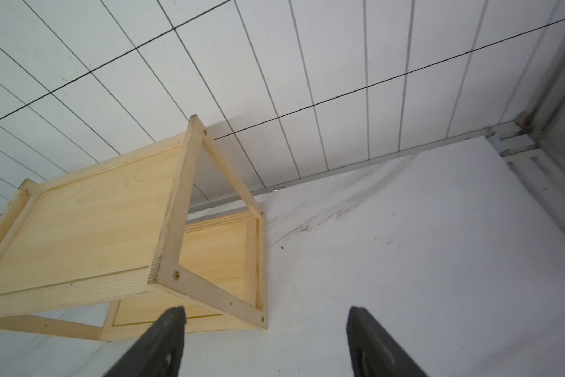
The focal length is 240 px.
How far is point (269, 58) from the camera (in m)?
0.321
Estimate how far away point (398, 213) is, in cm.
36.6
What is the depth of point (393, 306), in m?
0.303
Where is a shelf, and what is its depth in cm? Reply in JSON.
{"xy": [83, 230], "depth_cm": 26.7}
